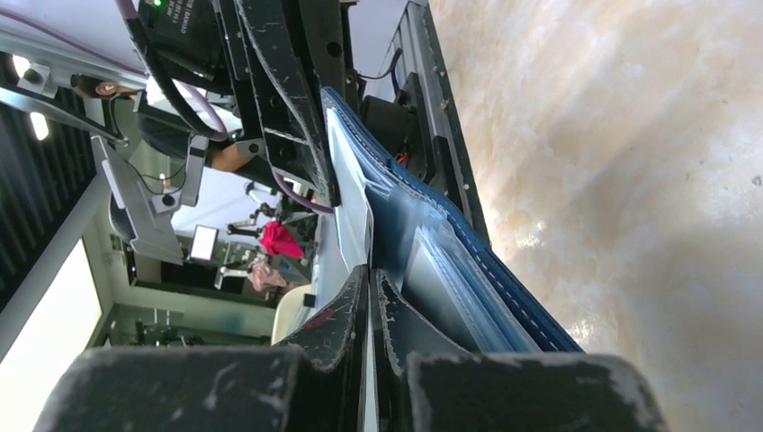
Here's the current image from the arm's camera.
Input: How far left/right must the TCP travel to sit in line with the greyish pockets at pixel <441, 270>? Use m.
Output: 0.020m to the right
